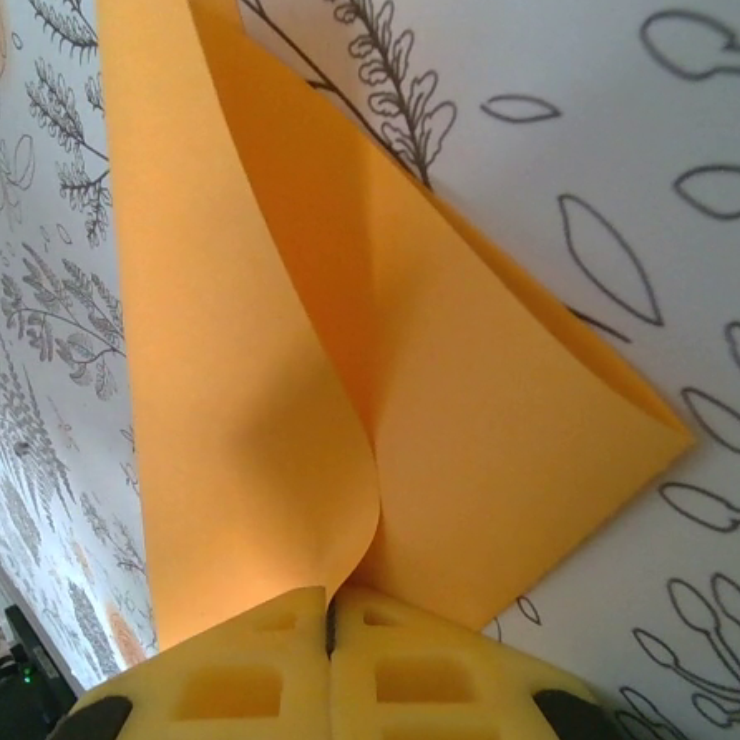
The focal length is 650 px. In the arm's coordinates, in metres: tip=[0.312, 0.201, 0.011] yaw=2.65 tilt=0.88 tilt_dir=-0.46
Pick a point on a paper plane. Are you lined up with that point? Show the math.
Paper plane: at (286, 355)
Going straight down, the gripper lands at: (349, 606)
Error right in the image ≈ -0.006 m
Error up in the image ≈ 0.040 m
Image right, in the arm's axes = (cos(yaw), sin(yaw)) = (cos(2.65), sin(2.65)) = (-0.882, 0.472)
Image up, in the arm's axes = (-sin(yaw), cos(yaw)) = (-0.472, -0.882)
Move = error right * image right + error up * image up = -0.006 * (-0.882, 0.472) + 0.040 * (-0.472, -0.882) = (-0.014, -0.038) m
Target = tip + move = (0.312, 0.201) + (-0.014, -0.038) = (0.298, 0.163) m
Length of the move = sqrt((-0.014)^2 + (-0.038)^2) = 0.040 m
Lined up (within 0.02 m)? 0.040 >= 0.02, so no
